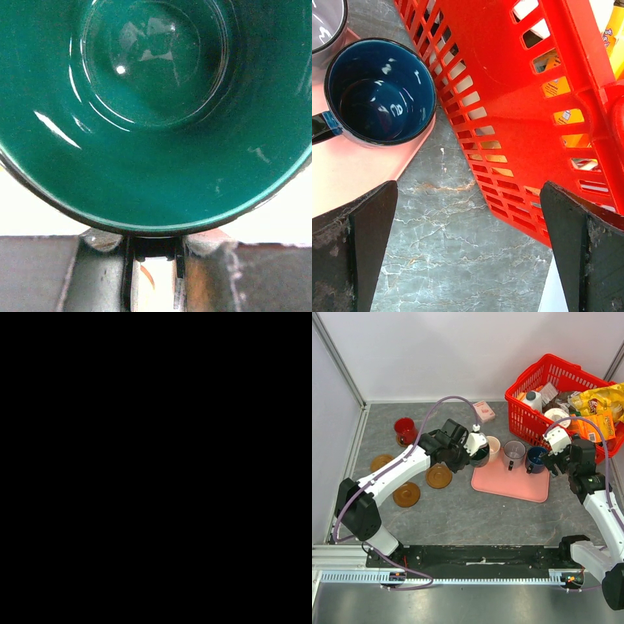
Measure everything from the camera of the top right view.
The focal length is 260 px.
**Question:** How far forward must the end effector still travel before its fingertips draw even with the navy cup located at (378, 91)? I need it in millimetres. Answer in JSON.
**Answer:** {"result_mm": 154}

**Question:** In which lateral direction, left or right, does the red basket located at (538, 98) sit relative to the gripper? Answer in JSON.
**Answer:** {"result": "right"}

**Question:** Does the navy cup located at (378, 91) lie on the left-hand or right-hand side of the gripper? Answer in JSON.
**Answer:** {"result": "left"}

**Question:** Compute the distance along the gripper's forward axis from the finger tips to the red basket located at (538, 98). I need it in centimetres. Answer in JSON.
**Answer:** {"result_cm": 4.8}

